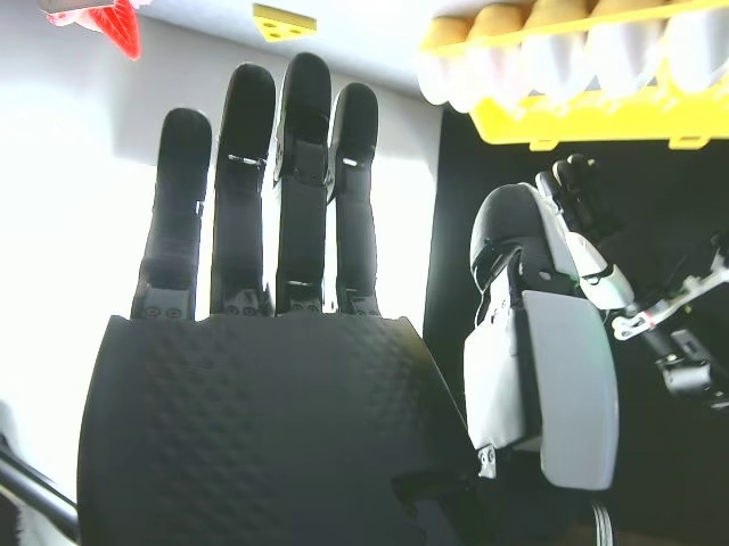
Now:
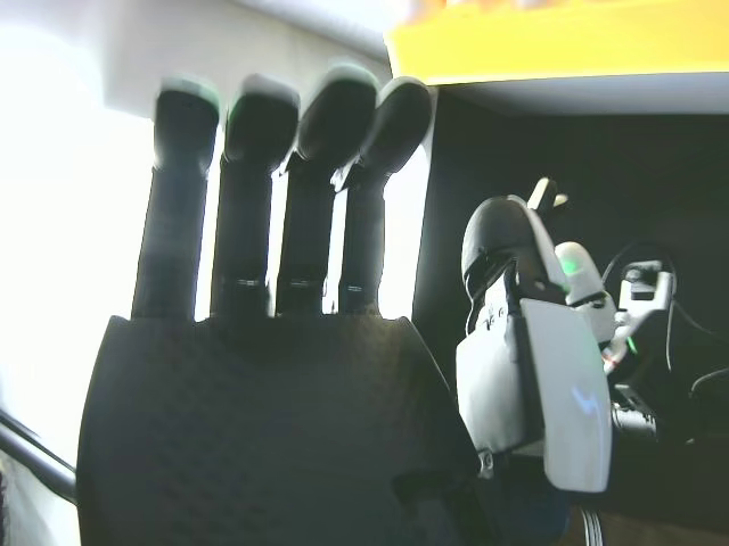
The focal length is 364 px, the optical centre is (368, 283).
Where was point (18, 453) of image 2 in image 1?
[34, 499]
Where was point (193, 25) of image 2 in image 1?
[198, 71]
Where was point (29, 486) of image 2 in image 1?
[45, 531]
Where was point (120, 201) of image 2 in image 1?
[130, 247]
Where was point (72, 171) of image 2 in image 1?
[83, 220]
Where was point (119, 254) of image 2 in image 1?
[129, 298]
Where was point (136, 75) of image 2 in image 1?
[143, 123]
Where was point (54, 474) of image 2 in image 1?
[69, 520]
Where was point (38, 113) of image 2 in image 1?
[49, 166]
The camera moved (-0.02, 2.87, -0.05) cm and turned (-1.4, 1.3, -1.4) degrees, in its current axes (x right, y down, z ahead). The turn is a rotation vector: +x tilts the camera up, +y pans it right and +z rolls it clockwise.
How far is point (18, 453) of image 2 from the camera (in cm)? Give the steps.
Same point in image 1: (34, 499)
Lens distortion: too large to triangulate
Depth by eye: about 30.8 cm
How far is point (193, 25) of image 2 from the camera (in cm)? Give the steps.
Same point in image 1: (198, 71)
Lens distortion: too large to triangulate
Depth by eye: about 33.7 cm
